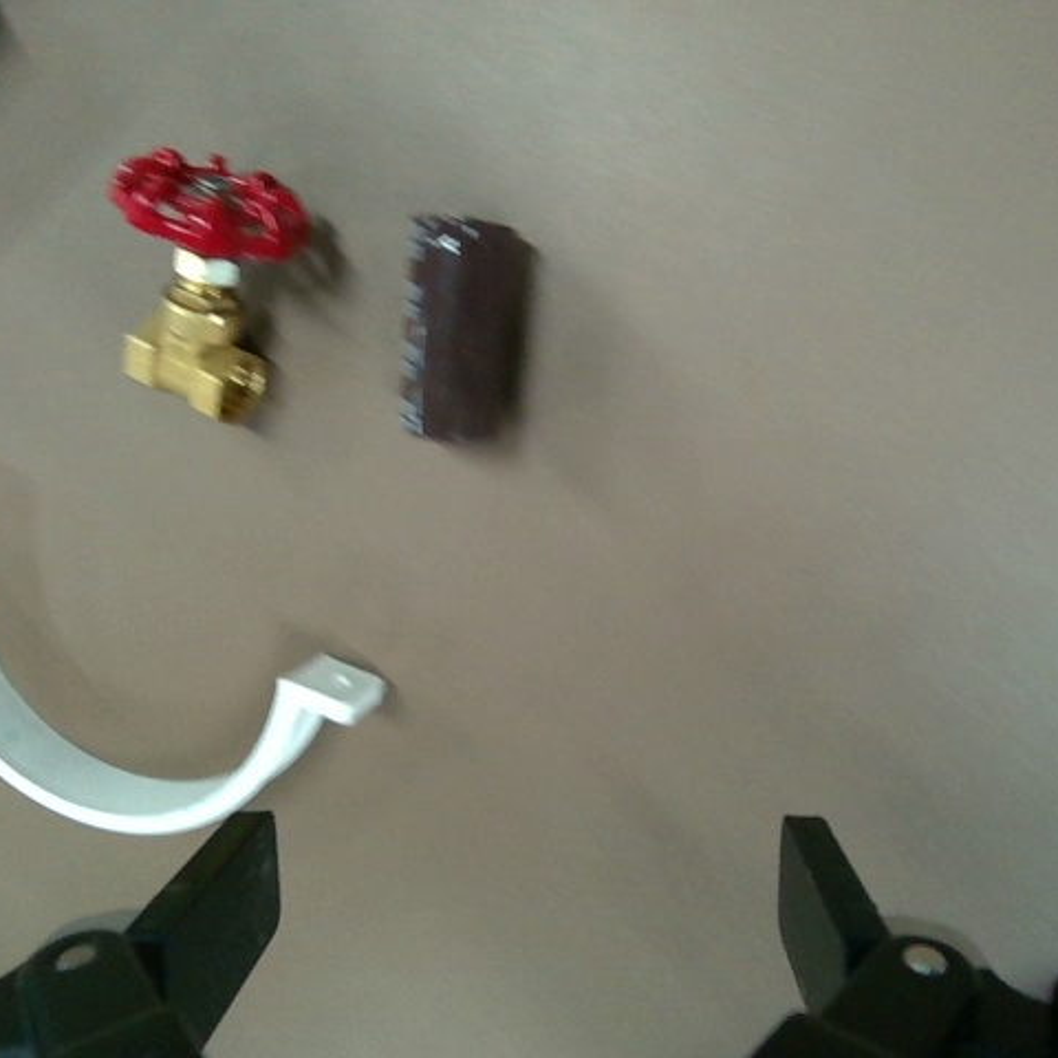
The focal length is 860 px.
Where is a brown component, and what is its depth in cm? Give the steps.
Pixel: (466, 329)
Edge pixels: (458, 444), (475, 218)
Apparent size = sqrt((475 - 458)**2 + (444 - 218)**2) = 227 px
True size ~ 6.2 cm
Depth = focal length * true size / apparent size = 860 * 6.2 / 227 = 23.5 cm
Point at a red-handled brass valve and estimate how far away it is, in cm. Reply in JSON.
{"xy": [206, 289], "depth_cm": 25.2}
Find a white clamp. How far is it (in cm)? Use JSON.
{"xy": [49, 761], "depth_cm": 32.3}
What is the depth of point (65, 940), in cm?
10.6
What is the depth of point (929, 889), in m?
0.275
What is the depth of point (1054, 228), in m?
0.225
